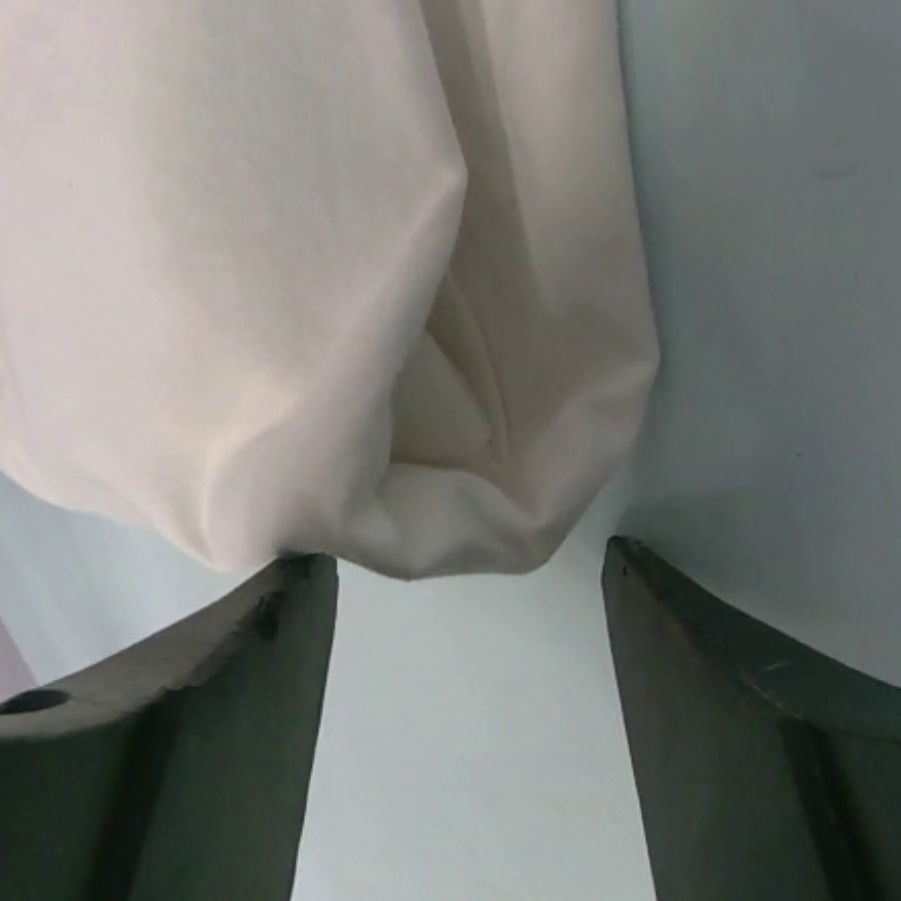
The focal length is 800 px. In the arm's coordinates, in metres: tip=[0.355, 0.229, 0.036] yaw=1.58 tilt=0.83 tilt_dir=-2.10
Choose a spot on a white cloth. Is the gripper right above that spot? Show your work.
White cloth: at (278, 238)
Spot straight below the gripper: (470, 554)
Gap right in the image ≈ -0.021 m
Gap up in the image ≈ 0.058 m
Image right, in the arm's axes = (cos(yaw), sin(yaw)) = (cos(1.58), sin(1.58)) = (-0.009, 1.000)
Image up, in the arm's axes = (-sin(yaw), cos(yaw)) = (-1.000, -0.009)
Move = gap right × image right + gap up × image up = -0.021 × (-0.009, 1.000) + 0.058 × (-1.000, -0.009) = (-0.058, -0.022) m
Target = tip + move = (0.355, 0.229) + (-0.058, -0.022) = (0.297, 0.207) m
Length of the move = √((-0.058)² + (-0.022)²) = 0.062 m
Lined up (within 0.02 m)? 0.062 ≥ 0.02, so no
